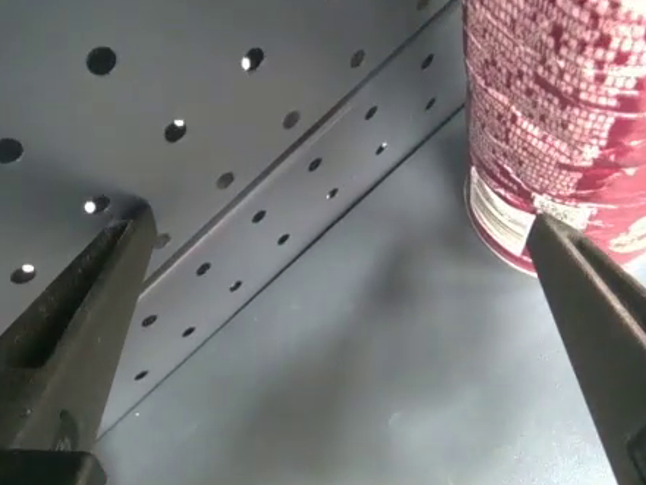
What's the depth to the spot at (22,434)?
Around 67 millimeters
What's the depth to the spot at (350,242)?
Around 194 millimeters
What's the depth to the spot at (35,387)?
Around 73 millimeters
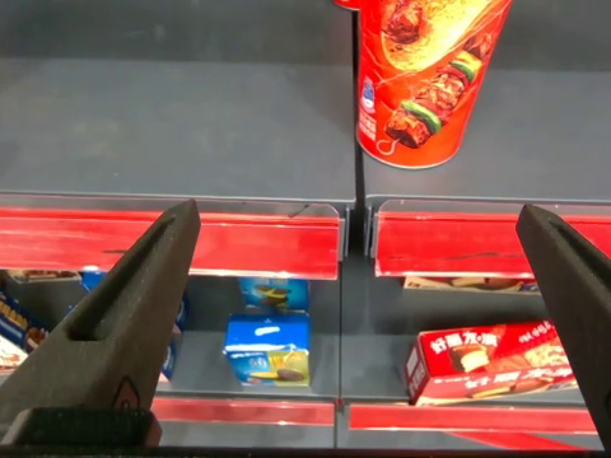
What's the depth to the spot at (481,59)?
Around 195 millimeters
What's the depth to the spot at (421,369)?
Around 447 millimeters
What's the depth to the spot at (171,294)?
Around 103 millimeters
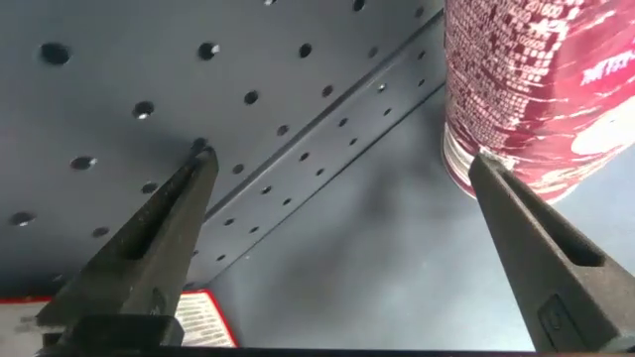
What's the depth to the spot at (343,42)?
Around 127 millimeters
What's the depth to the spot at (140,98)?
Around 94 millimeters
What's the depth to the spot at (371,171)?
Around 197 millimeters
